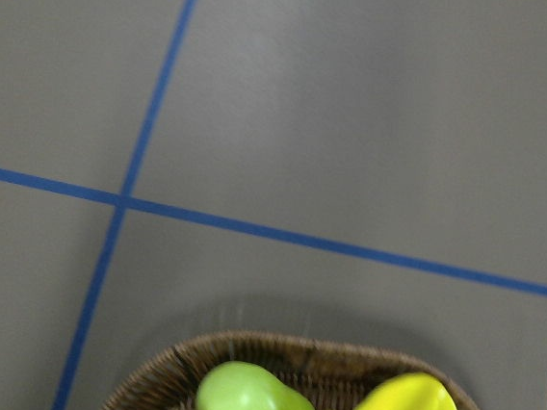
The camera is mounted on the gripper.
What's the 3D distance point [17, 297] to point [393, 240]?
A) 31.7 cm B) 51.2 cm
A
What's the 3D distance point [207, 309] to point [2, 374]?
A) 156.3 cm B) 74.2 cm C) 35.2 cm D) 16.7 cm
D
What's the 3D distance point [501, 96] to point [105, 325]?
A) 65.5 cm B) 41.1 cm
B
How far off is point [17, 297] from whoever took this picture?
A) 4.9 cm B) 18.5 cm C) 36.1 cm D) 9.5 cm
C
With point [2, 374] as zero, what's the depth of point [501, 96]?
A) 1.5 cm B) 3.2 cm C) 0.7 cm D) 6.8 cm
D
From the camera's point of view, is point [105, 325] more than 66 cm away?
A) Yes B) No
B
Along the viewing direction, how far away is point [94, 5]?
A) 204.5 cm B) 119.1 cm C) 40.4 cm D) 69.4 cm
C
